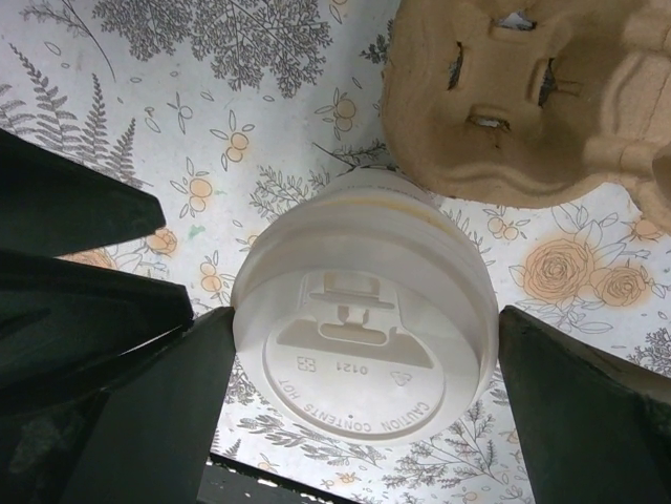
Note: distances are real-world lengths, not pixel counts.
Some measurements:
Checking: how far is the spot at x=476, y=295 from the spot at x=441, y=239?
1.9cm
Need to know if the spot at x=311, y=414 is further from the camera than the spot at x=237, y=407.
No
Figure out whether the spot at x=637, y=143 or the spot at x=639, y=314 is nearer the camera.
The spot at x=637, y=143
